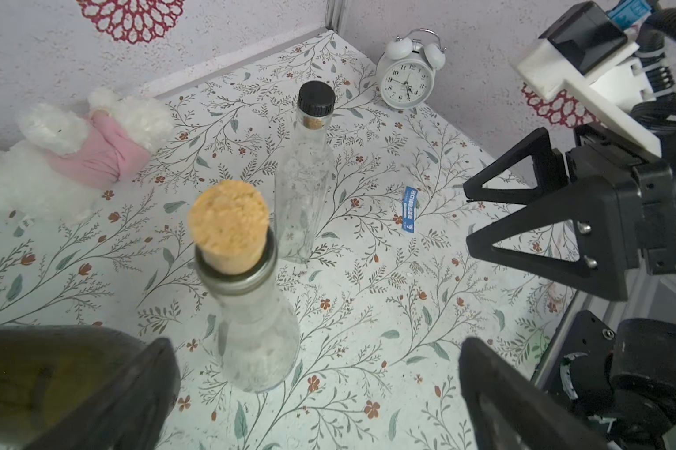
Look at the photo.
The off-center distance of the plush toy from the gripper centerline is 308 mm left.
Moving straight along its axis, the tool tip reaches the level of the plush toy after 256 mm.
